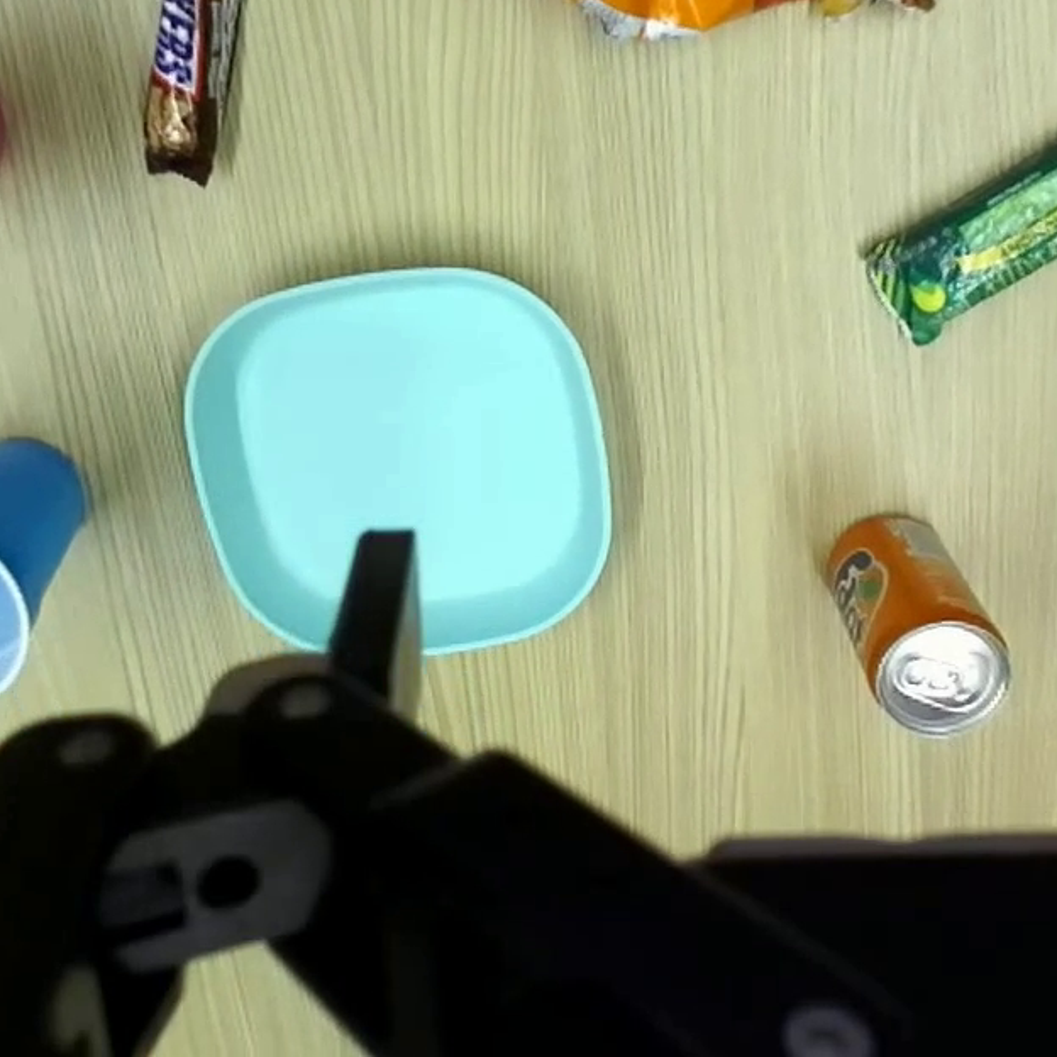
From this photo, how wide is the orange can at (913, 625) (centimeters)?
5.5 centimeters
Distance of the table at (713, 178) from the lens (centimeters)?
53.6 centimeters
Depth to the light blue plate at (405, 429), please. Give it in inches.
22.9 inches
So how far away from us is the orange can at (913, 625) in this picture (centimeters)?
49.2 centimeters
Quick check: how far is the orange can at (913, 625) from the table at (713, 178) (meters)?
0.205 meters
